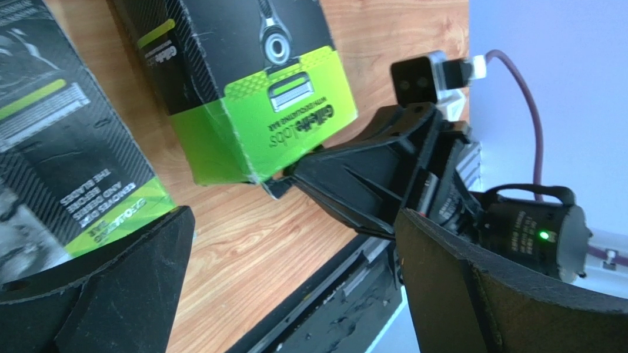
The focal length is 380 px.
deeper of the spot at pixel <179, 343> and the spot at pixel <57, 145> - The spot at pixel <179, 343>
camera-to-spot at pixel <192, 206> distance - 25.7 centimeters
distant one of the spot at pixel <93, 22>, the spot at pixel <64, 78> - The spot at pixel <93, 22>
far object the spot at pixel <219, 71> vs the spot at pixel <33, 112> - The spot at pixel <219, 71>
